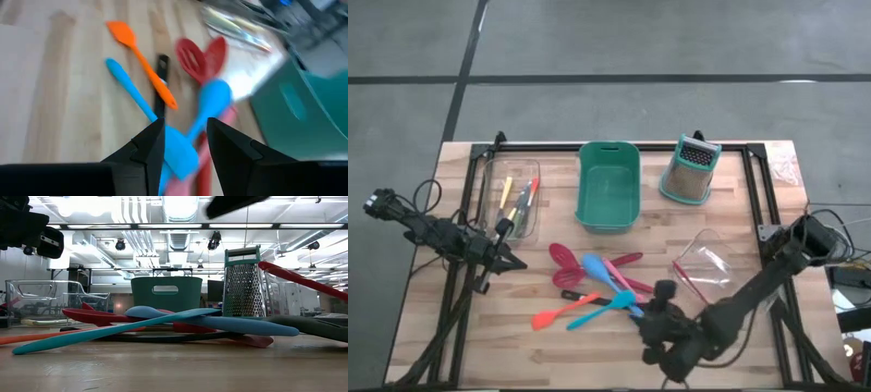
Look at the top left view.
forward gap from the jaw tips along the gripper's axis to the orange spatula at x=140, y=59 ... 20.7 centimetres
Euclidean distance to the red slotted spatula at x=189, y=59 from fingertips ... 23.0 centimetres
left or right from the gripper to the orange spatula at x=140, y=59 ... Left
